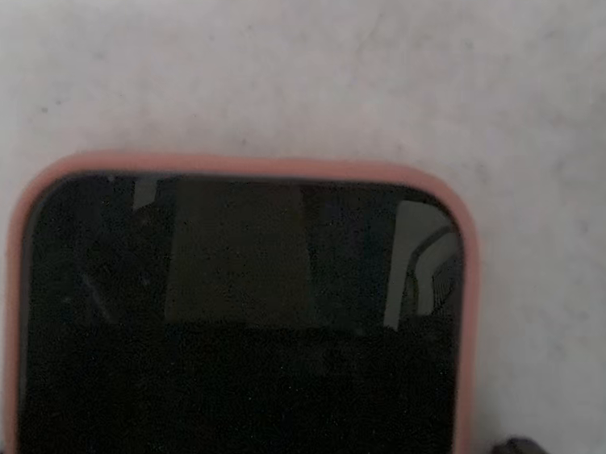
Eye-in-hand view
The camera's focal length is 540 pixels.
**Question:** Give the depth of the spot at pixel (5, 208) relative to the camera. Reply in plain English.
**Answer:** From the viewpoint of this photo, the spot at pixel (5, 208) is 3.3 inches away.

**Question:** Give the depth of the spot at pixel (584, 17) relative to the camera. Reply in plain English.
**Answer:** From the viewpoint of this photo, the spot at pixel (584, 17) is 3.5 inches away.

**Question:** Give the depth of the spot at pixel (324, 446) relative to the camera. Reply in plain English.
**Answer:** From the viewpoint of this photo, the spot at pixel (324, 446) is 3.5 inches away.

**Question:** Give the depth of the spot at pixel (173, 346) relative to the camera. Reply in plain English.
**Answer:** From the viewpoint of this photo, the spot at pixel (173, 346) is 3.3 inches away.

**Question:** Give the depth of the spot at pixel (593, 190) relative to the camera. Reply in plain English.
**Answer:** From the viewpoint of this photo, the spot at pixel (593, 190) is 3.7 inches away.

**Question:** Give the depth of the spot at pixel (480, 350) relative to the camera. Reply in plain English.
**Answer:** From the viewpoint of this photo, the spot at pixel (480, 350) is 3.8 inches away.

